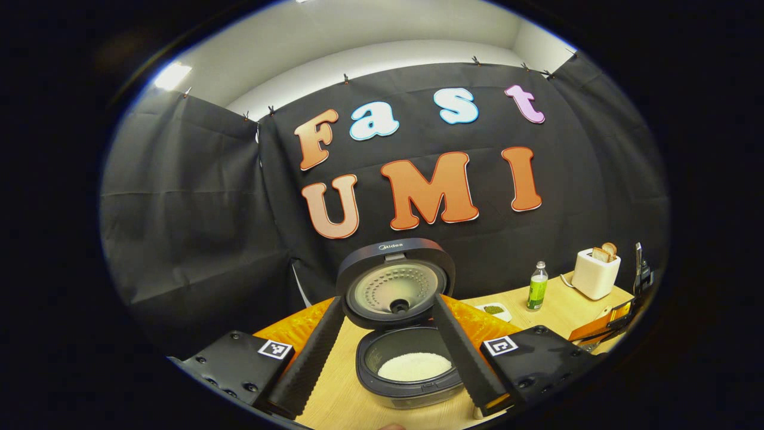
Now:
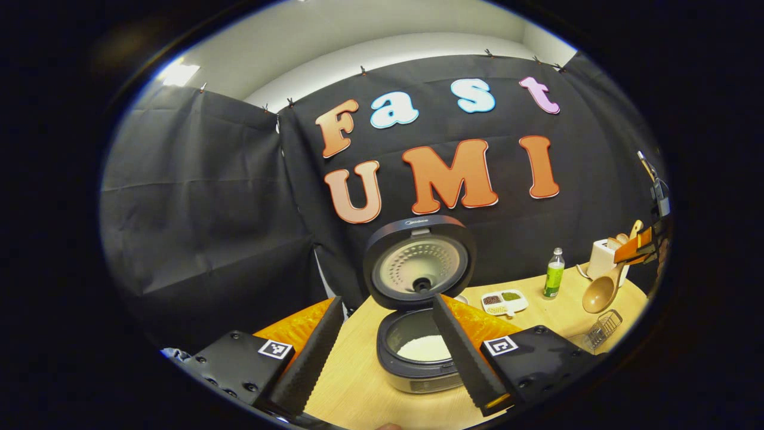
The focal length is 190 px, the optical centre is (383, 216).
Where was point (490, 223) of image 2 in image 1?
[470, 238]
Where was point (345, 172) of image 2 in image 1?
[322, 185]
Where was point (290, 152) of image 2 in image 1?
[268, 163]
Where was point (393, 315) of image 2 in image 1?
[371, 335]
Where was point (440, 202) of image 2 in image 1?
[419, 217]
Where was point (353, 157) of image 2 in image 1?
[330, 170]
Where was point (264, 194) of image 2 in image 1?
[240, 206]
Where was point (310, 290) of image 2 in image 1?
[289, 305]
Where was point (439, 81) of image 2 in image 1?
[422, 91]
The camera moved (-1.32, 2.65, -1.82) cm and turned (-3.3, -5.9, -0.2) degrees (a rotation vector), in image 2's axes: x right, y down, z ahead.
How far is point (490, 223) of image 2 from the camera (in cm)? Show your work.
Same point in image 1: (470, 238)
Lens distortion: too large to triangulate
Estimated depth ≈ 68.0 cm
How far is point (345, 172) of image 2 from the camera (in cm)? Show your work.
Same point in image 1: (322, 185)
Lens distortion: too large to triangulate
Estimated depth ≈ 89.3 cm
